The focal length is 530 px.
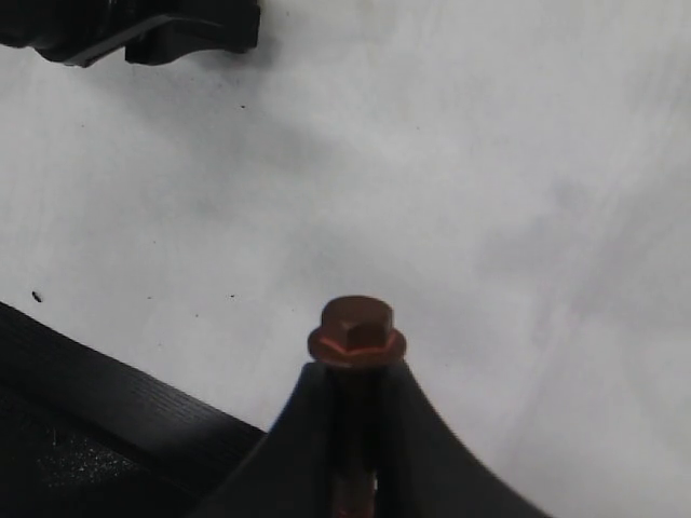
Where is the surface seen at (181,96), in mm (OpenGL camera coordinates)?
(-97, 81, -308)

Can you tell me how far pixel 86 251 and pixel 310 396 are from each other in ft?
0.864

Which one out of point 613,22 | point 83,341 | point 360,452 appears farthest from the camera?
point 83,341

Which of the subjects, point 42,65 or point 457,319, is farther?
point 42,65

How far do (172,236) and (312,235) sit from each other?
0.083 metres

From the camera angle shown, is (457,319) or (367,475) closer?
(367,475)

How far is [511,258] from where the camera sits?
279 millimetres

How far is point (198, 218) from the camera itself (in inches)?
12.02

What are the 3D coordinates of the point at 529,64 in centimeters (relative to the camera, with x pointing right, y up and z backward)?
(9.4, 9.1, -28.0)

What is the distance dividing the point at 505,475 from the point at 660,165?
17.6cm

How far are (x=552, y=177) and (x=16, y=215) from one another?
12.19 inches

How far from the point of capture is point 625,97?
0.893ft

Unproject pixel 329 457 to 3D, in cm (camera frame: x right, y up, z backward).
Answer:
(-0.3, -3.6, -8.7)

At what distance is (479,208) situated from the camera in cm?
28.2

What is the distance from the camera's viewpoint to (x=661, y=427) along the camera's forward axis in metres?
0.267

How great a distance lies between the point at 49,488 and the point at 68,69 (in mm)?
246

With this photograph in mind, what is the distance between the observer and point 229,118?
30.4 centimetres

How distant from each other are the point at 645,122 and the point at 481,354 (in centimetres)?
14.4

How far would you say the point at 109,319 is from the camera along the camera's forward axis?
31.2 centimetres

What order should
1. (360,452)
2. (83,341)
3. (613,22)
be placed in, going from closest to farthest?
(360,452)
(613,22)
(83,341)

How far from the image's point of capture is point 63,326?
0.316m

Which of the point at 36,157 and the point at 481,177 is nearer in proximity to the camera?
the point at 481,177

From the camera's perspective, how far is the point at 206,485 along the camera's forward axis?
29.7cm
